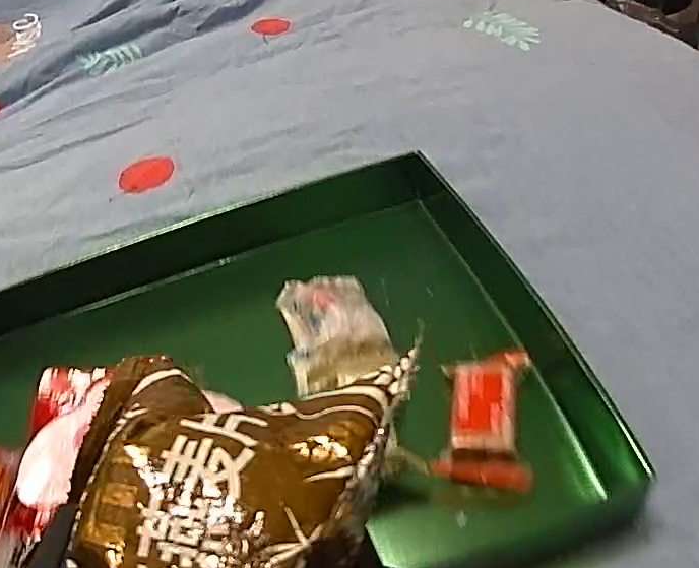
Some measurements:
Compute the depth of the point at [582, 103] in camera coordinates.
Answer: Around 16.3 inches
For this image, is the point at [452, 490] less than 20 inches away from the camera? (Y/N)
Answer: Y
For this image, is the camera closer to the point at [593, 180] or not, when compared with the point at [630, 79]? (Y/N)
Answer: Y
